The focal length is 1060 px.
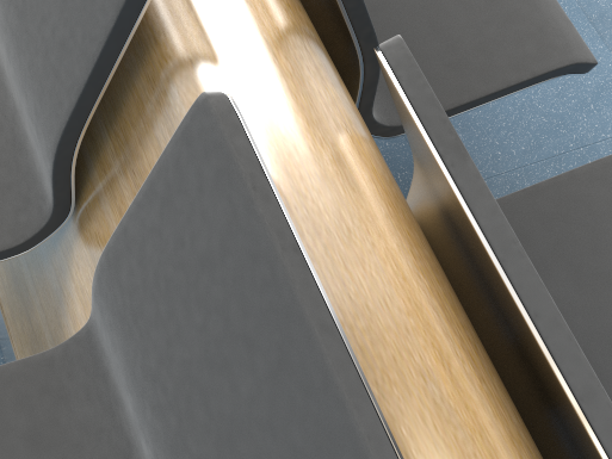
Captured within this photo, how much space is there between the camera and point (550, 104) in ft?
7.05

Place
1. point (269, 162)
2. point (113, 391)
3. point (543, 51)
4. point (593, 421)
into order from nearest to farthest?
point (593, 421)
point (269, 162)
point (113, 391)
point (543, 51)

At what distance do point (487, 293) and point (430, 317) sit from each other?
9.2 inches

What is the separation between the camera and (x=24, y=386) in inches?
53.4

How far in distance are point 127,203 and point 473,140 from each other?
3.18ft

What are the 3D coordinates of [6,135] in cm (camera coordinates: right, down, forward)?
(-43, -14, 150)

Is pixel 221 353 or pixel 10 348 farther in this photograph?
pixel 10 348

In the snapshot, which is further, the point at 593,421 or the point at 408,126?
the point at 408,126

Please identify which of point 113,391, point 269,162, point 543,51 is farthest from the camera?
point 543,51

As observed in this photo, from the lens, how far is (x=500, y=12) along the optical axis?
5.61ft

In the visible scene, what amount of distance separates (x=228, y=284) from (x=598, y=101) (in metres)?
1.38

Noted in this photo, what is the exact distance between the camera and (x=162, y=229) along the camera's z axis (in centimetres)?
108

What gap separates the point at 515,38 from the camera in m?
1.69

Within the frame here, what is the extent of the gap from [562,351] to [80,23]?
25.0 inches

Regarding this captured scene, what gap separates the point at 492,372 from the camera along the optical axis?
41.3 inches

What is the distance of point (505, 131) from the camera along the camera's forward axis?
82.9 inches

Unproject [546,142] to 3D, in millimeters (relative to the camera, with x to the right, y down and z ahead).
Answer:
(463, -169, 2105)

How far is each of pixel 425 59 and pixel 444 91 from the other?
0.06 metres

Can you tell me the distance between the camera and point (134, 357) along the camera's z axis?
1.16 meters

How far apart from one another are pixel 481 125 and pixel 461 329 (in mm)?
1110

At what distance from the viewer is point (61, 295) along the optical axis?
4.98 feet

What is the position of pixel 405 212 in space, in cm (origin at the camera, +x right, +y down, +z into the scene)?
(10, -2, 111)
